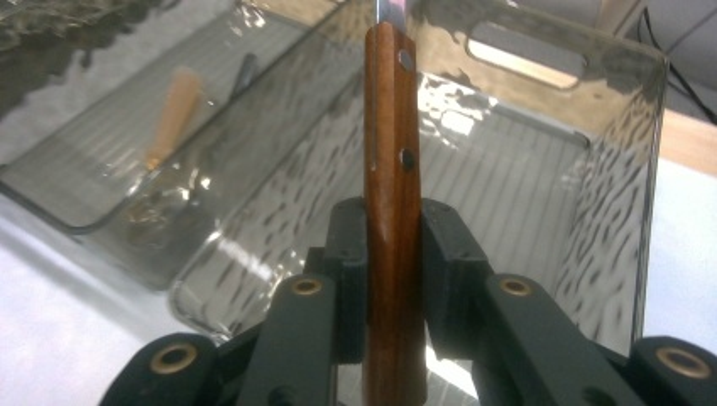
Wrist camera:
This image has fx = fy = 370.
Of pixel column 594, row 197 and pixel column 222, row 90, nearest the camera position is pixel column 594, row 197.
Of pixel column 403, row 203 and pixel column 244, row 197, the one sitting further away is pixel column 244, row 197.
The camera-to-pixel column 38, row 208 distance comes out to 6 inches.
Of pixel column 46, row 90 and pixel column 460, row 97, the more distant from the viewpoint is pixel column 460, row 97.
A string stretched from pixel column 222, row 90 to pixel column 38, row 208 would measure 7 inches.
